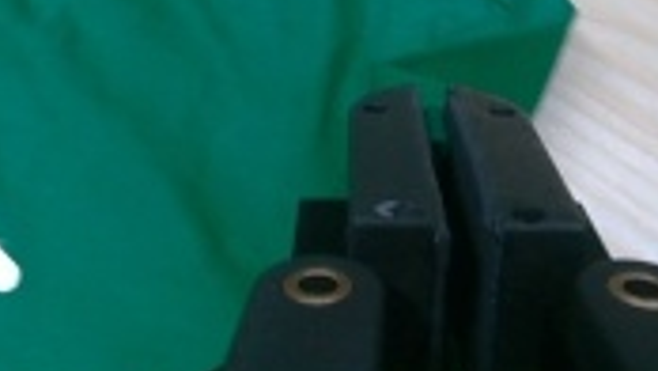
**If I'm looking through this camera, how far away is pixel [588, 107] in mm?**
About 192 mm

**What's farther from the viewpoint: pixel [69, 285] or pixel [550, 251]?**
Pixel [69, 285]

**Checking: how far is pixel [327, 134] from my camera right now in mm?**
About 183 mm

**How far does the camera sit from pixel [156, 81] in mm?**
About 185 mm

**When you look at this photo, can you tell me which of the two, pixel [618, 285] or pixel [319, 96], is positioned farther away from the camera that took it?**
Pixel [319, 96]

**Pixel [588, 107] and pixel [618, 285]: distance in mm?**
About 130 mm

